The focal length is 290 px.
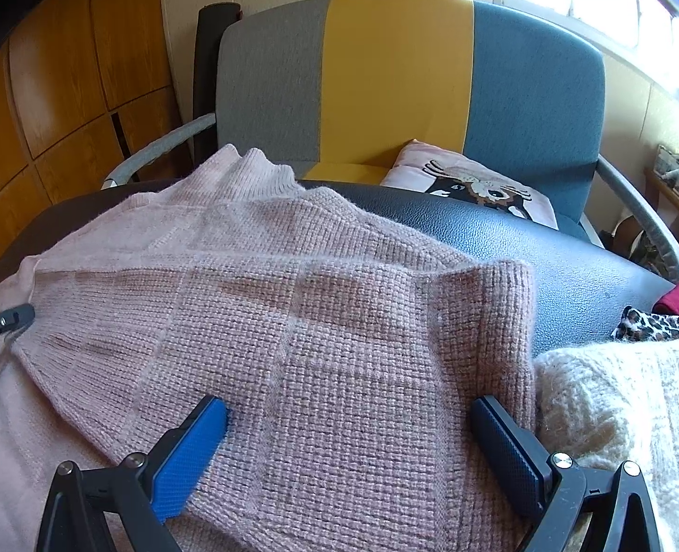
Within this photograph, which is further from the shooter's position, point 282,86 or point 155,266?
point 282,86

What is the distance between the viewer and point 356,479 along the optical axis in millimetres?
84

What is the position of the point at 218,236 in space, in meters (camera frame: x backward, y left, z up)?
(-0.188, 0.083, 0.028)

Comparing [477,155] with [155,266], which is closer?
[155,266]

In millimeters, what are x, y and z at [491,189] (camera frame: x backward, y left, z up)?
(-519, -305, 184)

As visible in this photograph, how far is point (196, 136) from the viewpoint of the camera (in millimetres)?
892

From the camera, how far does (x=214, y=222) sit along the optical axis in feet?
0.664

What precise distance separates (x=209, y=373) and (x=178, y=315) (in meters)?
0.042

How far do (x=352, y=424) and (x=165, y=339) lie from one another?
102 millimetres

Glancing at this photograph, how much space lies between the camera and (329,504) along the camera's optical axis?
0.077 meters

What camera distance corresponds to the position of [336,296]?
0.448ft

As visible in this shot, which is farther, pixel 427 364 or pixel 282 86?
pixel 282 86

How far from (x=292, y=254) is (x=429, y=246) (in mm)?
81

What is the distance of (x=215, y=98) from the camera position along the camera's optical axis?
0.770 meters

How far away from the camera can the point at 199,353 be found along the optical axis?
0.122 metres

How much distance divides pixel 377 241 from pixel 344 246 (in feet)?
0.065

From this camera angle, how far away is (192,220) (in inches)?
8.30

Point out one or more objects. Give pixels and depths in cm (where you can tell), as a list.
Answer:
- ribbed cuff (509,313): 11.1 cm
- armchair (396,75): 58.3 cm
- cream fluffy garment (632,405)
